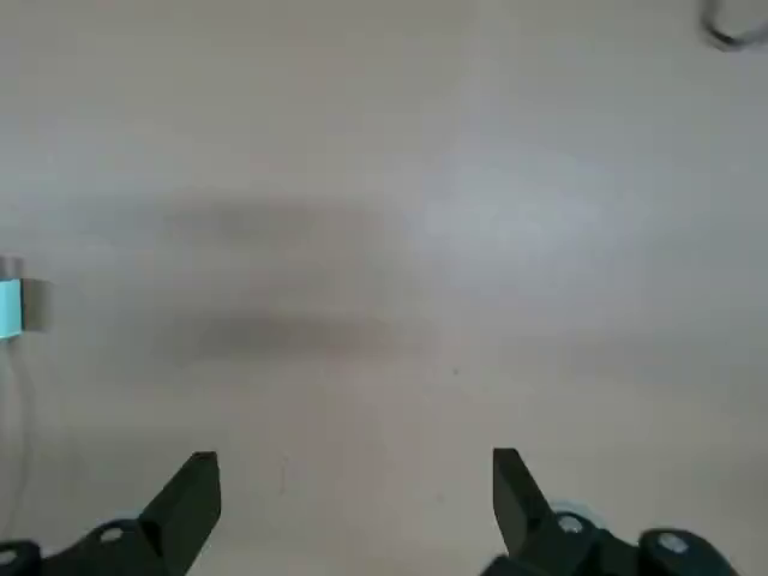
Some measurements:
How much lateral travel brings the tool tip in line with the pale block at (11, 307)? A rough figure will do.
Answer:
My estimate is 27 cm left.
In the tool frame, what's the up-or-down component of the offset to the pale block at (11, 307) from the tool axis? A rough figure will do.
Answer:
Estimate: 2 cm up.
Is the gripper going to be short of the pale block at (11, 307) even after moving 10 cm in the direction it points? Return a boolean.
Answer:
true
